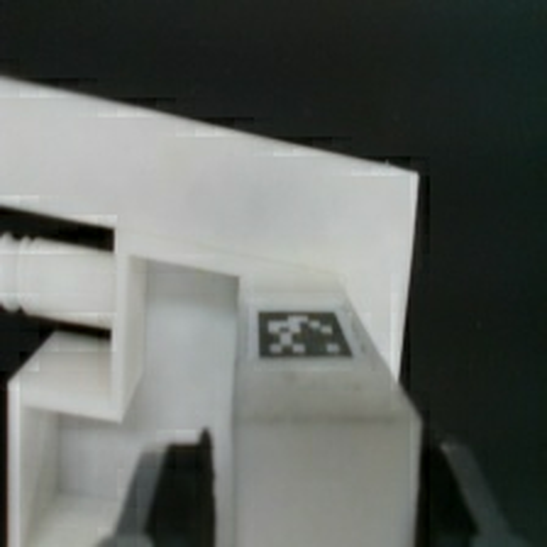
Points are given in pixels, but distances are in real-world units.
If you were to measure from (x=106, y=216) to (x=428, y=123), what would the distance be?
0.383 ft

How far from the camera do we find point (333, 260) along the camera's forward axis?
0.123 meters

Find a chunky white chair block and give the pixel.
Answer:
(313, 404)

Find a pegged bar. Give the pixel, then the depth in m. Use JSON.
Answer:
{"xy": [62, 264], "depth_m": 0.131}

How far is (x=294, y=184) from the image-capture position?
120 mm

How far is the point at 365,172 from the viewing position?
0.121 meters

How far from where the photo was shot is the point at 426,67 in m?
0.147

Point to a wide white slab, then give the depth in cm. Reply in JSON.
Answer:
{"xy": [220, 172], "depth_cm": 11.8}

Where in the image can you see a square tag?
[301,335]

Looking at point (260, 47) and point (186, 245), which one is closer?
point (186, 245)

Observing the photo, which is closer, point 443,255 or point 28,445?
point 28,445

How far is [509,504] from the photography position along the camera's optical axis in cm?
16.9

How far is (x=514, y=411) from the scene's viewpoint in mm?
165

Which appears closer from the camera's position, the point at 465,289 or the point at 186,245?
the point at 186,245

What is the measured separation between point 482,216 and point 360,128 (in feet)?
0.176

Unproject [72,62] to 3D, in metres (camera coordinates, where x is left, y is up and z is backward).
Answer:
(0.073, 0.041, -0.138)

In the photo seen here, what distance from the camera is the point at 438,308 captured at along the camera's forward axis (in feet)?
0.516

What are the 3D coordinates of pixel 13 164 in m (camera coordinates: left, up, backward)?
(0.077, 0.017, -0.113)

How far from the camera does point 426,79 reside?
147 mm

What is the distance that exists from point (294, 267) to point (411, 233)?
3.8 centimetres

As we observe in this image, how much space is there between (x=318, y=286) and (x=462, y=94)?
7.7cm
